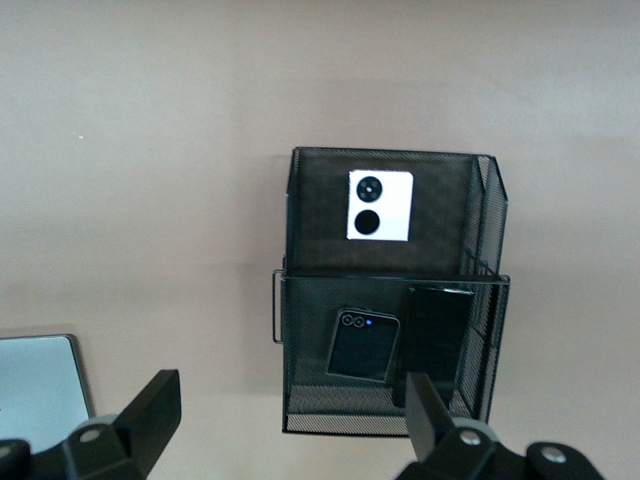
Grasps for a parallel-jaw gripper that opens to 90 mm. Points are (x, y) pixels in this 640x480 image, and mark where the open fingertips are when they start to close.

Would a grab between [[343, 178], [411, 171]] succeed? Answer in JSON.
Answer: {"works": true}

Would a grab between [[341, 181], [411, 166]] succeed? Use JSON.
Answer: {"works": true}

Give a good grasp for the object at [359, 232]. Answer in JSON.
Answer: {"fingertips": [[340, 202], [412, 203]]}

